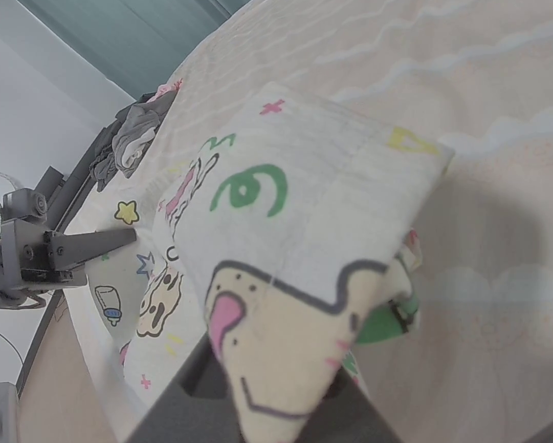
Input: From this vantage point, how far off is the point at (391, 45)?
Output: Maybe 0.7 ft.
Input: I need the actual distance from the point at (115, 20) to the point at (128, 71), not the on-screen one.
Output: I get 1.9 ft.
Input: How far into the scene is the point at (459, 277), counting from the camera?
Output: Around 0.4 ft.
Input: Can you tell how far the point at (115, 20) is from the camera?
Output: 4.8 ft, roughly.
